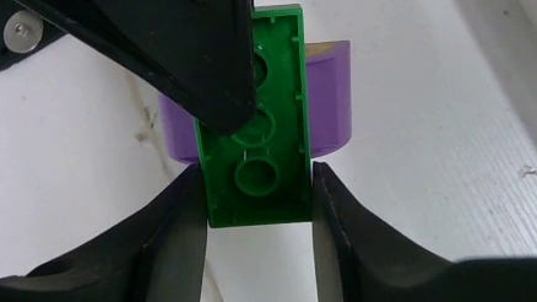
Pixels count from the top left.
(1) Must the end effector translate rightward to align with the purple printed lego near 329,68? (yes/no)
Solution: Yes
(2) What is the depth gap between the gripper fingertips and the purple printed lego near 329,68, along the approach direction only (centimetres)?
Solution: 1.8 centimetres ahead.
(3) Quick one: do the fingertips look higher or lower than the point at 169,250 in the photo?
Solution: The fingertips are higher in the photo.
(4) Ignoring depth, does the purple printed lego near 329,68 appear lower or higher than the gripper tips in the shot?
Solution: In the shot, the purple printed lego near 329,68 appears higher than the gripper tips.
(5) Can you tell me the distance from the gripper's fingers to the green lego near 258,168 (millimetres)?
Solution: About 12 millimetres straight-line.
